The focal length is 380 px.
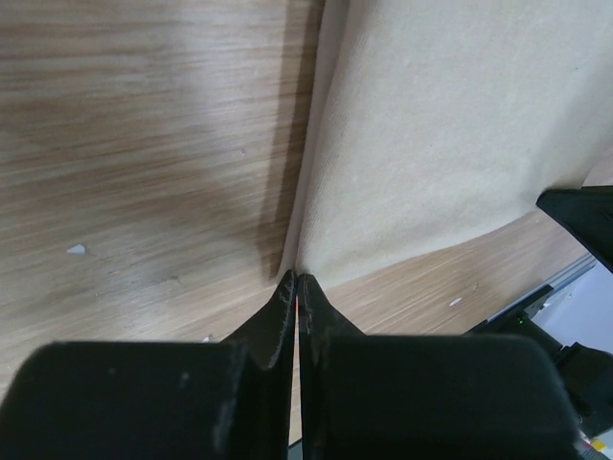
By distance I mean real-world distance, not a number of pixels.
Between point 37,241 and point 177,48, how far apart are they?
6.4cm

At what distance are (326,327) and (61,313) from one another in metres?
0.088

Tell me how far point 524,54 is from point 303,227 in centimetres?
12.9

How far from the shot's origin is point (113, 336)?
13.7 cm

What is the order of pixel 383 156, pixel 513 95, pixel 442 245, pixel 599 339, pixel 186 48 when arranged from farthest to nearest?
1. pixel 599 339
2. pixel 442 245
3. pixel 513 95
4. pixel 383 156
5. pixel 186 48

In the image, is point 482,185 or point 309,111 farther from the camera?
point 482,185

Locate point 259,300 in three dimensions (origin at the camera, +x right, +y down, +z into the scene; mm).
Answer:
(-22, 31, 174)

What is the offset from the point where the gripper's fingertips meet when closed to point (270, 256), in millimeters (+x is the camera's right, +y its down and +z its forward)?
(-12, -8, 10)

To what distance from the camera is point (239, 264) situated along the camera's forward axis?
15.2 centimetres

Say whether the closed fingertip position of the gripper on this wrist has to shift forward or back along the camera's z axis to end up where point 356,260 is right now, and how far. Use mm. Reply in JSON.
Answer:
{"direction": "forward", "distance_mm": 42}

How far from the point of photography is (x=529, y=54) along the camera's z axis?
0.563 ft

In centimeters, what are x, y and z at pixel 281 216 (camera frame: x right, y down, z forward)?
(-1.0, -0.6, 14.9)

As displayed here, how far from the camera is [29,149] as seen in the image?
0.288ft

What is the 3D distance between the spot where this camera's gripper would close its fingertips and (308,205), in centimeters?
2.9

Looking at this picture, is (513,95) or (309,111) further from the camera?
(513,95)

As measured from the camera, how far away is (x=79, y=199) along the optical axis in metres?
0.101

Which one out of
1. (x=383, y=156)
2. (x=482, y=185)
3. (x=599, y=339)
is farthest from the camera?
(x=599, y=339)

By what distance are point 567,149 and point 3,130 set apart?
0.308 m

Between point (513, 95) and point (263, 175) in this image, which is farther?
point (513, 95)

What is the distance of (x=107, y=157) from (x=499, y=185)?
21.6cm

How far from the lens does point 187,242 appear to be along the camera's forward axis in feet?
0.428

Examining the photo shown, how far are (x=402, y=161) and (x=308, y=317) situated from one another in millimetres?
97

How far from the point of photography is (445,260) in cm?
27.2

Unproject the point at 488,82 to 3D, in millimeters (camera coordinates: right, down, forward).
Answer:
(81, -67, 167)

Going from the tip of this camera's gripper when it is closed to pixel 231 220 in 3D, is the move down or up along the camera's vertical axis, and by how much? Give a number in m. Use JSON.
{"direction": "up", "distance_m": 0.022}

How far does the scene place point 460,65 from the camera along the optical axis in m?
0.151

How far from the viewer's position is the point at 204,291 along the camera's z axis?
0.150 m
